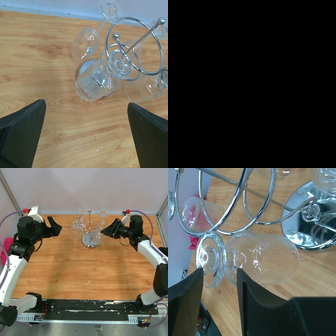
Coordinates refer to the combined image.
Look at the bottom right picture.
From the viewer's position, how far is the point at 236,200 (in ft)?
0.42

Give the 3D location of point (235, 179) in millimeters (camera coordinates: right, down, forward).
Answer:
(-62, -267, 547)

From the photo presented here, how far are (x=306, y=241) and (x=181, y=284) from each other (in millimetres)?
267

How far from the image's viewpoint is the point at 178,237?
754 millimetres

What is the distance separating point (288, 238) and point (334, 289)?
12.5 cm

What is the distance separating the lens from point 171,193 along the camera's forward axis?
209mm

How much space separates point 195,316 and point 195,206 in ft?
0.65

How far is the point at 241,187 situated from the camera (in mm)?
123

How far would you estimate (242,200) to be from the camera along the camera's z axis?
0.50 m

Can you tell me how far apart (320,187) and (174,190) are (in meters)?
0.68

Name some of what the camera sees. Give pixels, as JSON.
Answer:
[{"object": "ribbed wine glass", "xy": [264, 259]}]

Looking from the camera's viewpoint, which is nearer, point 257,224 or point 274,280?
point 274,280

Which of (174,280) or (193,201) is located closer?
(193,201)

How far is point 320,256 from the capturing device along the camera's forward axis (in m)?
0.31

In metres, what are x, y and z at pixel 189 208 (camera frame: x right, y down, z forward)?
(-0.107, -0.075, 0.245)

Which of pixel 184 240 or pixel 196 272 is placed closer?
pixel 196 272

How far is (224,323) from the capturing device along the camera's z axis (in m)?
0.50

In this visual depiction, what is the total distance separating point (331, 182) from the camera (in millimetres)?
186
